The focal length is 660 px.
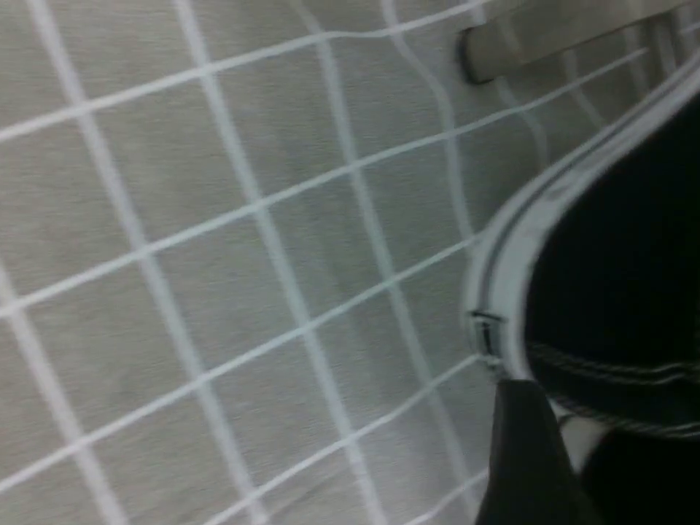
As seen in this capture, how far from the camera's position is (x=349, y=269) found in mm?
262

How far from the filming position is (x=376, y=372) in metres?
0.270

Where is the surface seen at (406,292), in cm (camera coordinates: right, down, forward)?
(2.4, 1.3, 27.5)

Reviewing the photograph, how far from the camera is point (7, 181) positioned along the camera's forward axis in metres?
0.209

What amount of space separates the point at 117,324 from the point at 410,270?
11.6cm

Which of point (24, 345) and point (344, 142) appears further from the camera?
point (344, 142)

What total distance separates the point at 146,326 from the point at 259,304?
0.040m

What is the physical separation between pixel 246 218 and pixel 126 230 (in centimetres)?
4.1

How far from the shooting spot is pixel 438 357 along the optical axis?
28.4cm

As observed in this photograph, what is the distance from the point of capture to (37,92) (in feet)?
0.696

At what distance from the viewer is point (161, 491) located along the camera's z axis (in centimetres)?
23.3

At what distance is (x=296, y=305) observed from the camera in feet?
0.829

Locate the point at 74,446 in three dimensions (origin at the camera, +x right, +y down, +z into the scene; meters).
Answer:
(-0.089, 0.060, 0.220)

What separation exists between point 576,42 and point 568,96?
0.106 m

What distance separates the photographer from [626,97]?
13.02 inches

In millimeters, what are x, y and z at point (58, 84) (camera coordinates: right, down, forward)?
(-90, -56, 214)

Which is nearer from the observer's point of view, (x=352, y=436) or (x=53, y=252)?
(x=53, y=252)

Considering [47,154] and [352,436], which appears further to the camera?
[352,436]

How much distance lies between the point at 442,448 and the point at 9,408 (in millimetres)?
168

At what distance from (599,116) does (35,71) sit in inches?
9.71

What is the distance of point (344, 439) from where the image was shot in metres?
0.265
